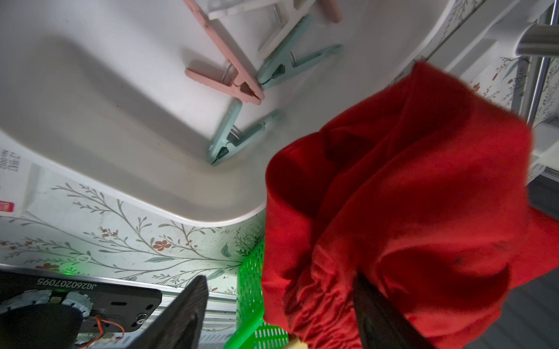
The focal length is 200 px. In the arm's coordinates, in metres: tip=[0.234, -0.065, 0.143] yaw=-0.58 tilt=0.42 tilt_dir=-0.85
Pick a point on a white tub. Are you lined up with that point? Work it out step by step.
White tub: at (107, 115)
Where the gripper would land: (231, 166)
Offset right in the picture ≈ -0.075 m
Offset up in the picture ≈ 0.055 m
Picture right, in the arm's axes = (cos(yaw), sin(yaw)) = (cos(-0.58), sin(-0.58)) = (0.836, -0.548)
Picture up, in the arm's axes = (-sin(yaw), cos(yaw)) = (0.548, 0.836)
Move = offset right × picture right + offset up × picture up = -0.075 × (0.836, -0.548) + 0.055 × (0.548, 0.836) = (-0.033, 0.087) m
Goal = tip + move = (0.234, -0.065) + (-0.033, 0.087) = (0.201, 0.022) m
Distance to move = √((-0.033)² + 0.087²) = 0.093 m
Lined up (within 0.02 m)? 0.093 ≥ 0.02, so no
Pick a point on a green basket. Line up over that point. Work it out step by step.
Green basket: at (253, 327)
Where the gripper would land: (231, 166)
Offset right in the picture ≈ -0.012 m (as if seen from straight overhead; perspective puts the point's pixel right of the landing spot)
Offset up in the picture ≈ -0.114 m
Picture right, in the arm's axes = (cos(yaw), sin(yaw)) = (cos(-0.58), sin(-0.58)) = (0.836, -0.548)
Picture up, in the arm's axes = (-sin(yaw), cos(yaw)) = (0.548, 0.836)
Move = offset right × picture right + offset up × picture up = -0.012 × (0.836, -0.548) + (-0.114) × (0.548, 0.836) = (-0.073, -0.089) m
Goal = tip + move = (0.234, -0.065) + (-0.073, -0.089) = (0.161, -0.154) m
Distance to move = √((-0.073)² + (-0.089)²) = 0.115 m
Lined up already (within 0.02 m)? 0.115 ≥ 0.02, so no
